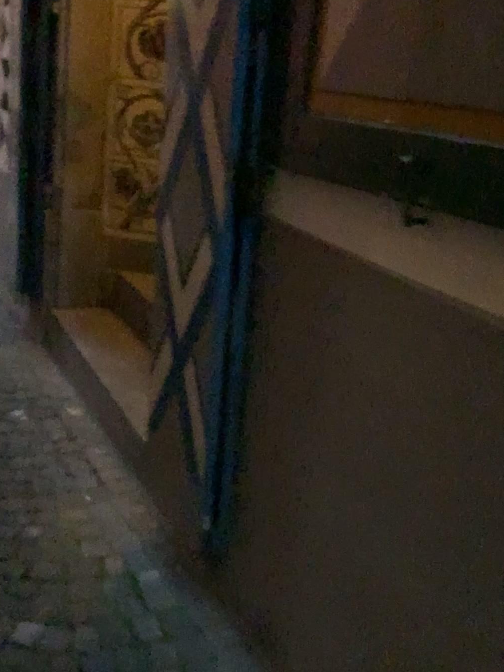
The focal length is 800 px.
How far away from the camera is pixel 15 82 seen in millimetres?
3330

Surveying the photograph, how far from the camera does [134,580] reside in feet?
6.82

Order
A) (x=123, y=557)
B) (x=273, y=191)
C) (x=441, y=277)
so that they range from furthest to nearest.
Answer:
(x=123, y=557), (x=273, y=191), (x=441, y=277)

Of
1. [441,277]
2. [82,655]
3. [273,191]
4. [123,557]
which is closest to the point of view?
[441,277]

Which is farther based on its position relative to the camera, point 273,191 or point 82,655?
point 82,655

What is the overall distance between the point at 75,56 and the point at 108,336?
116cm

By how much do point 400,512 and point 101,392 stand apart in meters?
1.80

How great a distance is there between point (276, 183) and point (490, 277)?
0.62m

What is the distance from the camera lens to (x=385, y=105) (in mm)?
1286

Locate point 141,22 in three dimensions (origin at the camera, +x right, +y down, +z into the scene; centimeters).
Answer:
(-45, -130, 331)

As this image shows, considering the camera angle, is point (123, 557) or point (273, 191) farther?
point (123, 557)

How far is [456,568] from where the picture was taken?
1216 mm

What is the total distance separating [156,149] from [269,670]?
2.28 m

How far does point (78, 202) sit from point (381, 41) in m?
2.39

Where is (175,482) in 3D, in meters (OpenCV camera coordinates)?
(-0.20, 0.38, 2.08)

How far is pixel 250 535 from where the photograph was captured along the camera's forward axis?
1.87m

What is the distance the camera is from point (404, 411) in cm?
132

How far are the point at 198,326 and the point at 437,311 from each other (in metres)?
0.70

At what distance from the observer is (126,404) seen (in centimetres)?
265

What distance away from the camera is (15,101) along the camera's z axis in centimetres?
335

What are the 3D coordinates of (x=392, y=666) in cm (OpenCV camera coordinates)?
(24, 56, 138)

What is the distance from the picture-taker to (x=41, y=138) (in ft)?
11.3

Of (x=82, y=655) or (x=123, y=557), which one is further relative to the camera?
(x=123, y=557)
